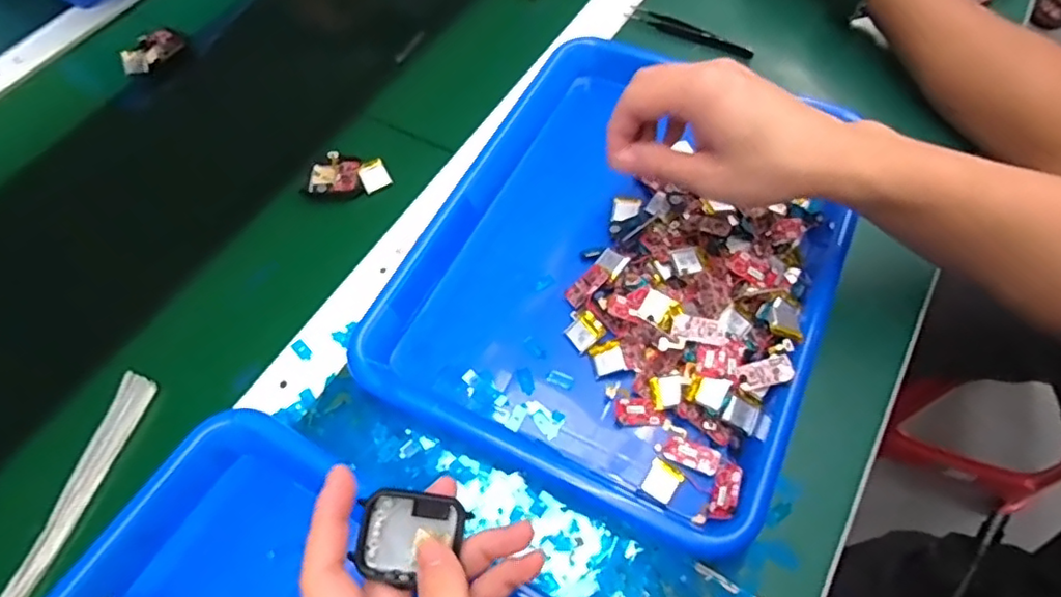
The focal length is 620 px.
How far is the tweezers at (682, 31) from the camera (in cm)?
52.9
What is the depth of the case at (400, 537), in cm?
26.8
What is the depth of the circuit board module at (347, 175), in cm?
47.2
